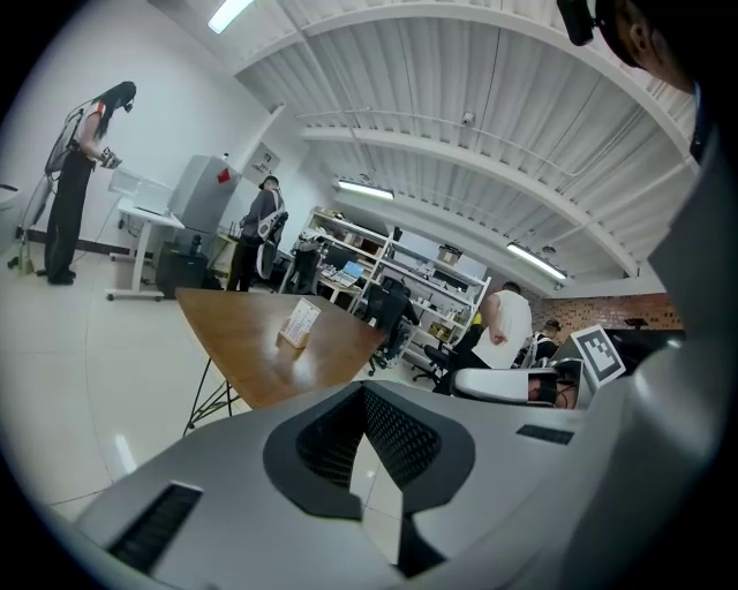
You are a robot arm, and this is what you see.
The estimated depth of the spot at pixel [504, 375] from the camera is 0.13 m.
Looking through the camera, the spot at pixel [391, 166] is about 2.58 m away.
As far as I can tell, the spot at pixel [318, 197] is 3.76 m from the camera.
The spot at pixel [281, 201] has a depth from the camera of 1.87 m.
Out of the spot at pixel [316, 377] and the spot at pixel [317, 145], closest to the camera is the spot at pixel [316, 377].
The straight-line distance between the spot at pixel [411, 168] and the spot at pixel [391, 166] is 0.37 m.
